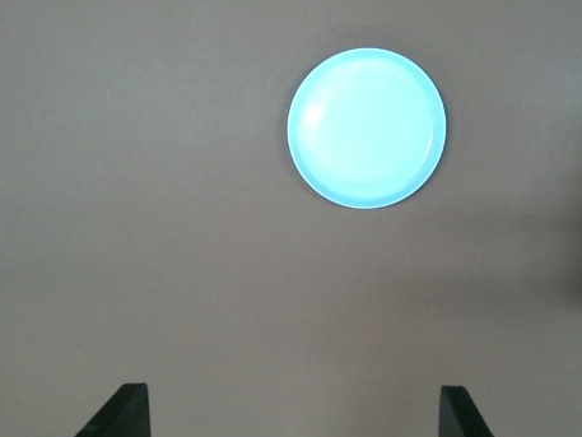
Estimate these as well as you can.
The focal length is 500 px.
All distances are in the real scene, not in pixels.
how far point x=405, y=171 from point x=555, y=128 Answer: Looks like 18.3 centimetres.
Could you estimate how far point x=448, y=139 is from the camera? Answer: 58.3 centimetres from the camera.
distance from camera to point x=555, y=128? Answer: Close to 56.2 centimetres.
Tell me how far into the scene point x=99, y=93 sits, measured from the camera. Answer: The depth is 64.1 centimetres.
